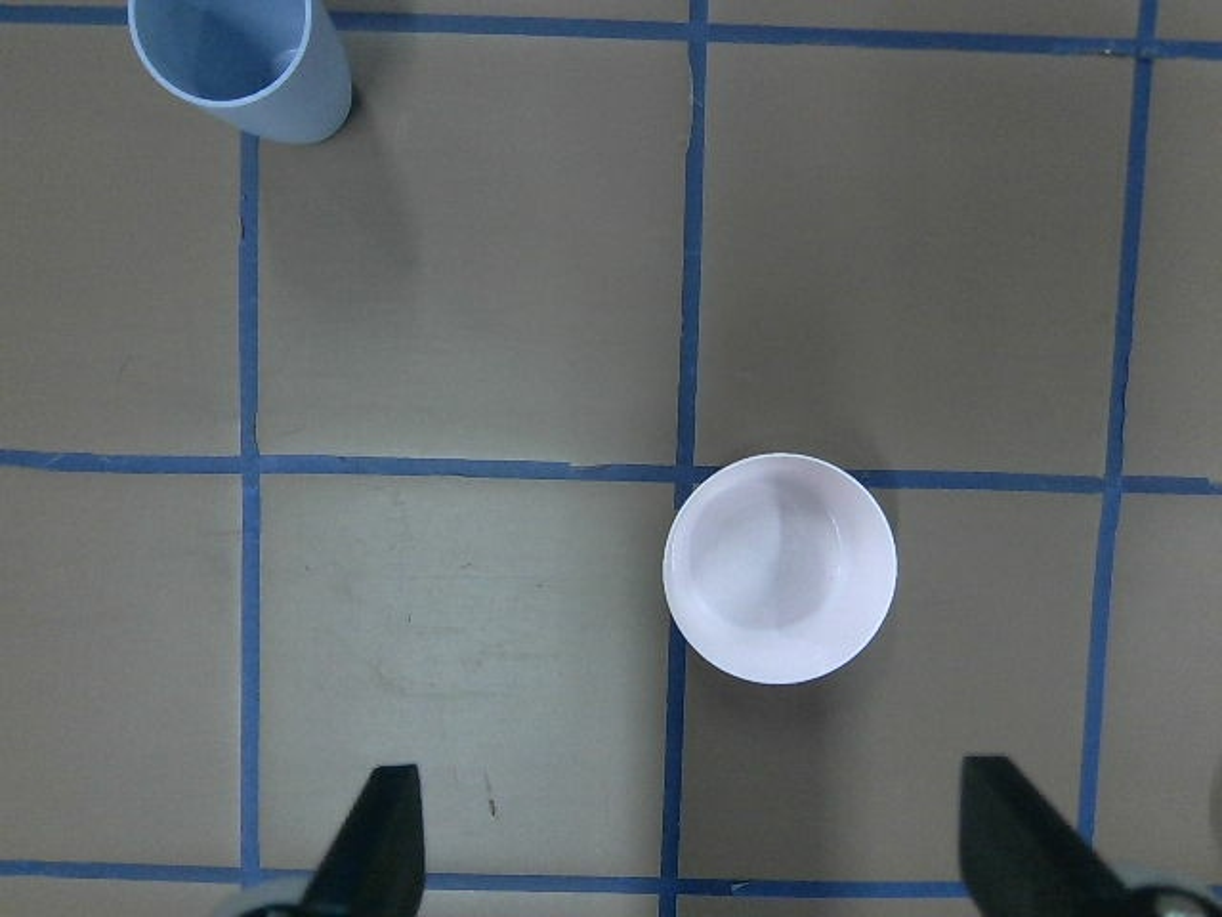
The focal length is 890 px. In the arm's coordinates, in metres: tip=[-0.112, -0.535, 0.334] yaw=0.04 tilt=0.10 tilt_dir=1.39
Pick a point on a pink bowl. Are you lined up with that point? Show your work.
Pink bowl: pixel (778, 568)
Spot straight below the gripper: (631, 552)
Error right in the picture ≈ 0.082 m
Error up in the picture ≈ -0.011 m
Picture right, in the arm's axes = (cos(yaw), sin(yaw)) = (cos(0.04), sin(0.04)) = (0.999, 0.040)
Picture up, in the arm's axes = (-sin(yaw), cos(yaw)) = (-0.040, 0.999)
Move = error right · picture right + error up · picture up = 0.082 · (0.999, 0.040) + (-0.011) · (-0.040, 0.999) = (0.082, -0.008) m
Target = tip + move = (-0.112, -0.535) + (0.082, -0.008) = (-0.030, -0.543) m
Distance to move = √(0.082² + (-0.008)²) = 0.082 m
Lined up (within 0.02 m)? 0.082 ≥ 0.02, so no
